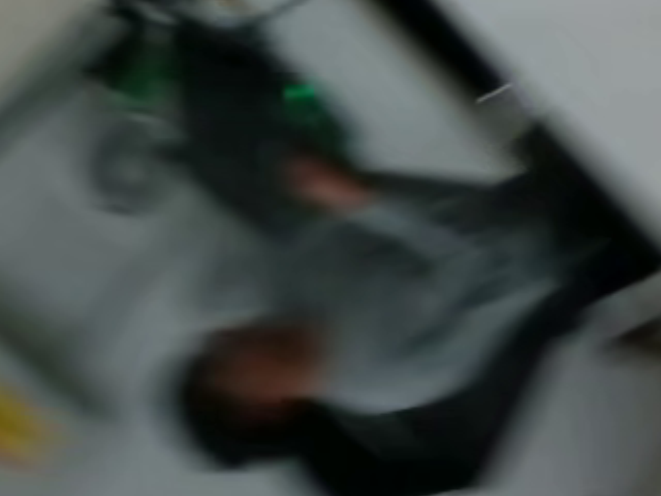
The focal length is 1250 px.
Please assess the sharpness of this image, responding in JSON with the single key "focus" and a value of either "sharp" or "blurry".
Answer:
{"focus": "blurry"}
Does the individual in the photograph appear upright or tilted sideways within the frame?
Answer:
The individual appears tilted sideways within the frame.
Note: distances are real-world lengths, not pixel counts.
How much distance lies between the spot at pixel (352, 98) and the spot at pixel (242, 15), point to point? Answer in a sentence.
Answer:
The estimated distance from the spot at pixel (242, 15) to the spot at pixel (352, 98) is 0.17 m.
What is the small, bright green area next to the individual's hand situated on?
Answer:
A dark object
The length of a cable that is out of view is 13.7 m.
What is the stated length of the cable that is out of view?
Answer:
The stated length of the cable is 13.7 m.
